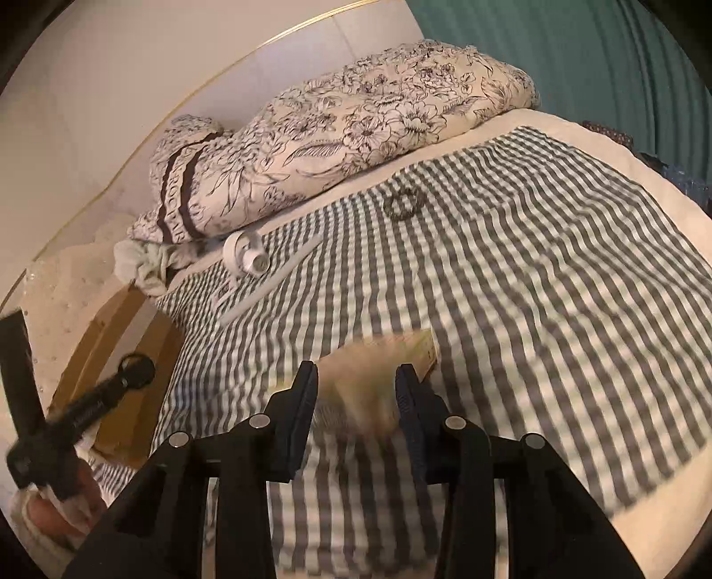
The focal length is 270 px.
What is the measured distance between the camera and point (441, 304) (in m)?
0.24

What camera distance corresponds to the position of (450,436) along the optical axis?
0.223ft

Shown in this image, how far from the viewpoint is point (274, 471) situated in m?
0.06

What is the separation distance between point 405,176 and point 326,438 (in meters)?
0.41

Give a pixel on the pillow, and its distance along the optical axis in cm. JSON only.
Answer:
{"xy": [356, 125], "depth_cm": 49.6}

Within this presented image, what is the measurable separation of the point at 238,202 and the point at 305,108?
32.4cm

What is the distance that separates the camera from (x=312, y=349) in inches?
10.88

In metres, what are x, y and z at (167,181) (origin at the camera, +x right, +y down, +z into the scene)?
(-0.503, -0.315, 0.556)

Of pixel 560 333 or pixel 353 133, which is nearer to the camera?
pixel 560 333

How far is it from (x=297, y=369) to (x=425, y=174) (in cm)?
35.9

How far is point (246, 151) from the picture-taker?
21.17 inches

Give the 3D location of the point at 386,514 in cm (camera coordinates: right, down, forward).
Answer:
(2.1, 14.2, 14.0)

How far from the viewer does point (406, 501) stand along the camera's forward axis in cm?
14.3

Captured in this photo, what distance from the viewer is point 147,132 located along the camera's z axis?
3.209 feet

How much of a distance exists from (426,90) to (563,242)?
19.73 inches

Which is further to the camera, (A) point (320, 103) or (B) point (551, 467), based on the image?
(A) point (320, 103)

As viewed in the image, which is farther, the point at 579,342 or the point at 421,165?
the point at 421,165

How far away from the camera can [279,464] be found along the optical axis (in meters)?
0.06
